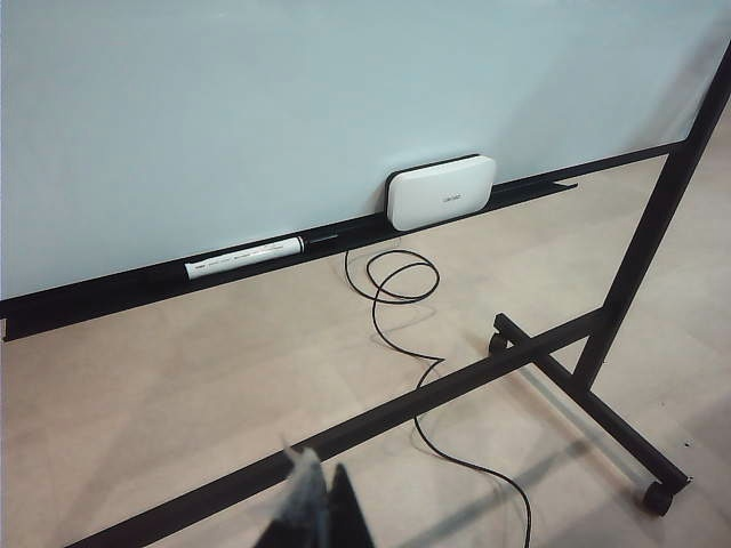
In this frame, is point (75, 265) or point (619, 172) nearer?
point (75, 265)

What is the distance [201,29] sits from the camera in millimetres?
361

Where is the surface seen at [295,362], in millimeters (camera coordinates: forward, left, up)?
(1294, 200, -218)

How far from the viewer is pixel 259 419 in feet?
3.781

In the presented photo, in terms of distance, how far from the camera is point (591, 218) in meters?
1.965

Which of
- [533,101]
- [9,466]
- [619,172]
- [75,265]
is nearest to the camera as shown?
[75,265]

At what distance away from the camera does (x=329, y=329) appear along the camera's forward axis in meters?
1.396

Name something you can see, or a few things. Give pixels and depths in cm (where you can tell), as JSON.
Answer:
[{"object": "white eraser block", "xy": [440, 192], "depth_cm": 53.3}, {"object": "thin white stick", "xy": [243, 256], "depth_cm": 47.0}, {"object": "black cable", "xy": [393, 301]}, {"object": "wheeled stand legs", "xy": [593, 401], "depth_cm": 110.3}]

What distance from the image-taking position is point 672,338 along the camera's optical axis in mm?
1442

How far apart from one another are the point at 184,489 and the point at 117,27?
0.916 metres

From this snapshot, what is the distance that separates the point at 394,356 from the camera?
1.326m

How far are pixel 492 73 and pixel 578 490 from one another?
34.77 inches

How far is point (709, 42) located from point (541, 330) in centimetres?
88.9

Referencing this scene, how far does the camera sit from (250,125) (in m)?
0.419

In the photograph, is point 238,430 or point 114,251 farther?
point 238,430

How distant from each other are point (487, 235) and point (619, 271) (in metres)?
0.866

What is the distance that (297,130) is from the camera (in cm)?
44.3

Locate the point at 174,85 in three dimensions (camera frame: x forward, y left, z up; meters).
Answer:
(0.373, 0.144, 0.136)
